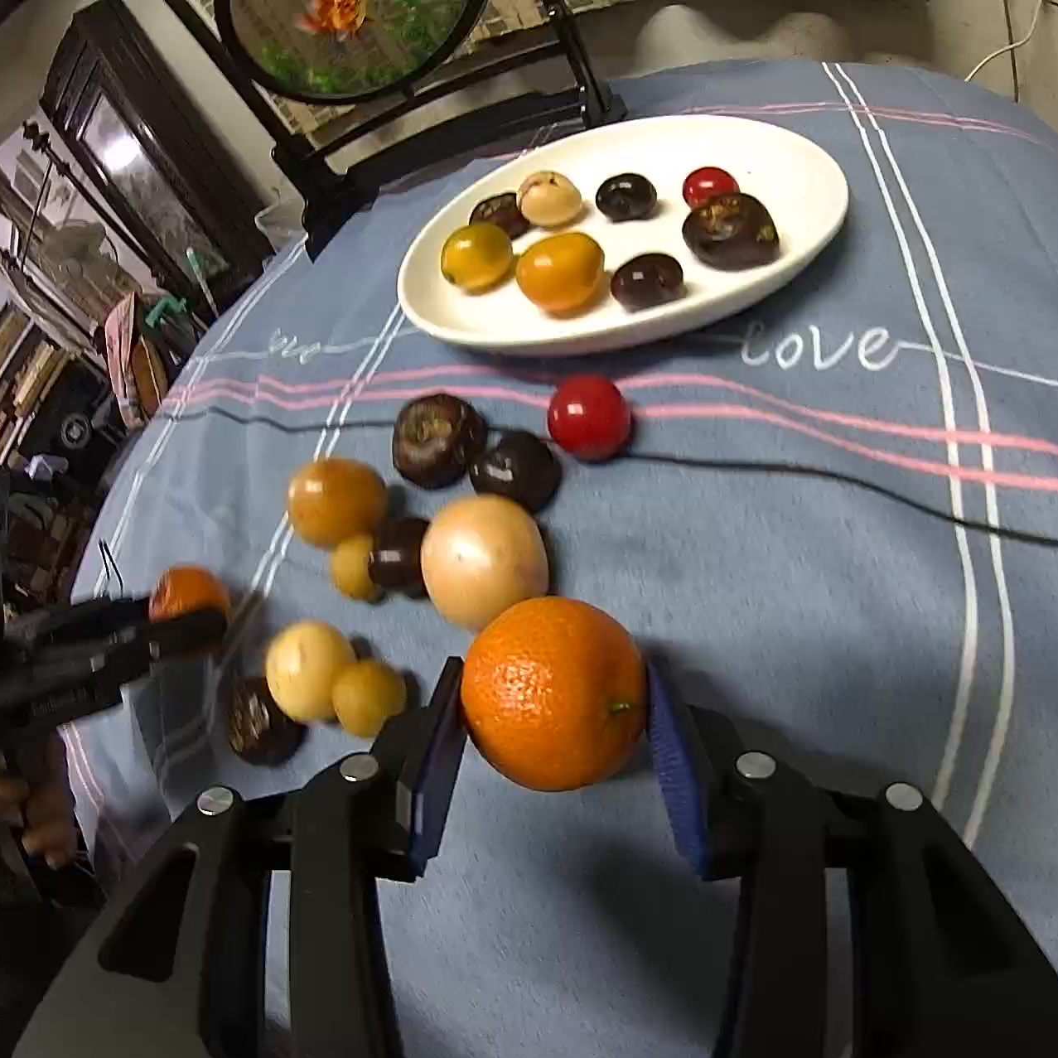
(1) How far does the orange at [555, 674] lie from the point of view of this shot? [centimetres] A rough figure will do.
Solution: about 10 cm
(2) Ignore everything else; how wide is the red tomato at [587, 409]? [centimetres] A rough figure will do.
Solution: about 3 cm
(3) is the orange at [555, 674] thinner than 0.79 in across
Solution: no
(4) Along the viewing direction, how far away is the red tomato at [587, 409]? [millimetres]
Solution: about 175 mm
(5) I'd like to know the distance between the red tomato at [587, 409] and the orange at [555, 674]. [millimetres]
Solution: about 107 mm
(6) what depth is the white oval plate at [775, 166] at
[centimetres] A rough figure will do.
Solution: about 22 cm
